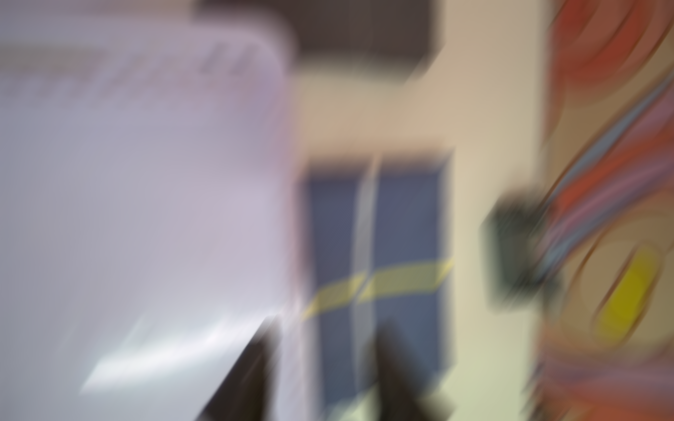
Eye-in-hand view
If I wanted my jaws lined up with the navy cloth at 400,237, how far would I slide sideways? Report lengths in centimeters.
Right: 6.5 cm
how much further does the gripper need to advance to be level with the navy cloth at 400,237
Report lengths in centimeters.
Approx. 12.0 cm
